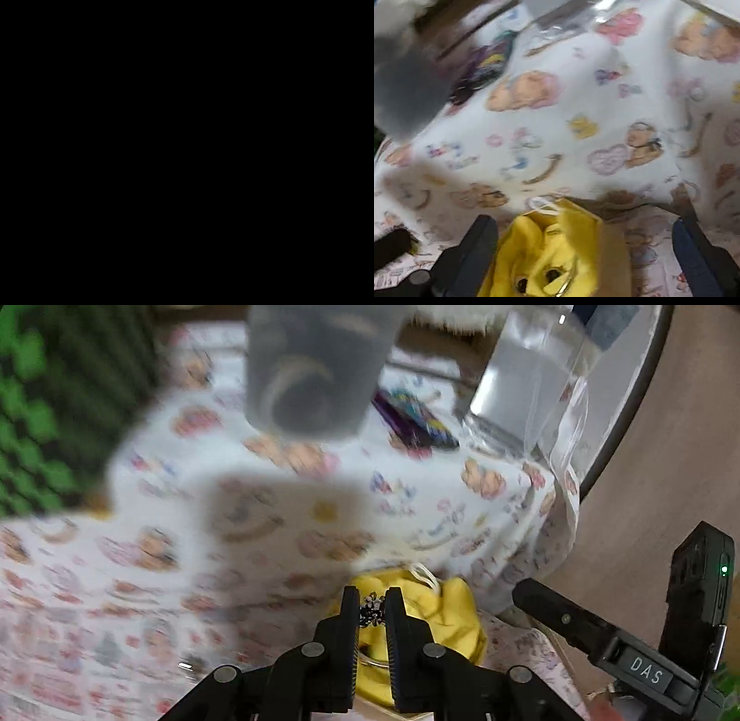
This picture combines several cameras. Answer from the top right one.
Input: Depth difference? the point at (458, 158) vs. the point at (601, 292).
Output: Approximately 5.1 centimetres.
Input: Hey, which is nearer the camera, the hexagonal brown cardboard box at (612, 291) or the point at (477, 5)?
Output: The hexagonal brown cardboard box at (612, 291).
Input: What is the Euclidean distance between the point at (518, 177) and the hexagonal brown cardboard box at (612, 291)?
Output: Approximately 10.0 centimetres.
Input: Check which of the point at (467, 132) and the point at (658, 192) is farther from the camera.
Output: The point at (658, 192).
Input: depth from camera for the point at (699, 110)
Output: Approximately 15.9 centimetres.
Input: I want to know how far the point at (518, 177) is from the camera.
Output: Approximately 20.2 centimetres.
